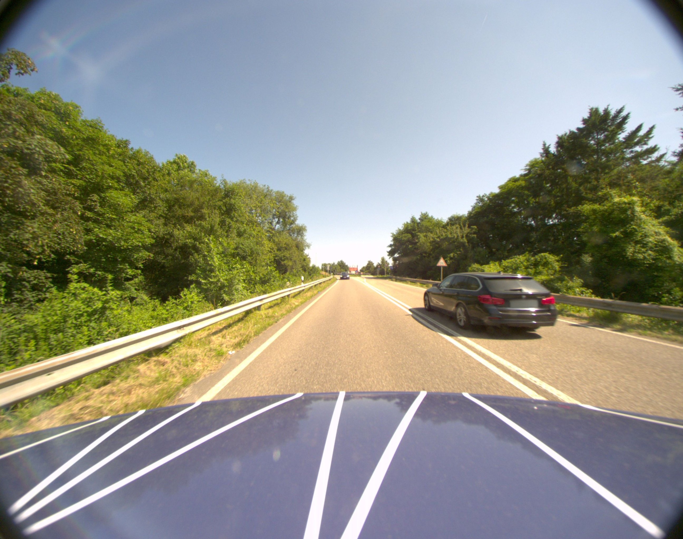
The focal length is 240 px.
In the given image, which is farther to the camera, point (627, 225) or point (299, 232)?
point (299, 232)

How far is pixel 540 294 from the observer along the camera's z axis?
13.2 ft

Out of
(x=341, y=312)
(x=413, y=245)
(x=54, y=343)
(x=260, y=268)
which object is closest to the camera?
(x=54, y=343)

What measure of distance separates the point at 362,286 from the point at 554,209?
2995cm

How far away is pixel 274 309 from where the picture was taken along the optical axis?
35.9 ft

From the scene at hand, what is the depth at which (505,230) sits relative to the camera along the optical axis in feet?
101

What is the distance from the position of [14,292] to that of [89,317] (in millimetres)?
3601

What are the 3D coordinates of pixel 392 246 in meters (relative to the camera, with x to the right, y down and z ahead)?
(12.48, -6.39, 60.34)

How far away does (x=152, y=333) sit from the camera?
25.3 feet

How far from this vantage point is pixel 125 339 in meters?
6.60

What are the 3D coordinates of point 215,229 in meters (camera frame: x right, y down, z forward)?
(-8.26, -2.76, 15.54)

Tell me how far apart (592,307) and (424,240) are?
36.1 meters

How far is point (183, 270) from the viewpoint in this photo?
15936 millimetres

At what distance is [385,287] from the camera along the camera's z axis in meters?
24.5

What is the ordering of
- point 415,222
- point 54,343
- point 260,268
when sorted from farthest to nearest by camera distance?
point 415,222, point 260,268, point 54,343

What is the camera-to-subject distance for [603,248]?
42.8 feet

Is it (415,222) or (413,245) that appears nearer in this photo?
(413,245)

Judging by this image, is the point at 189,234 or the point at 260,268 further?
the point at 260,268

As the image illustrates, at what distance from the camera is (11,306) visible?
692 centimetres

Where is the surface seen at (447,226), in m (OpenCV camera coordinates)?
(15.11, -6.60, 34.66)

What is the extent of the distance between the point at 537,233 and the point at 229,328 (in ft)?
117

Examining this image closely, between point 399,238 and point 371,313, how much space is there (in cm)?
4727

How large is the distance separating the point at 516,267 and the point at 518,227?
1288 centimetres
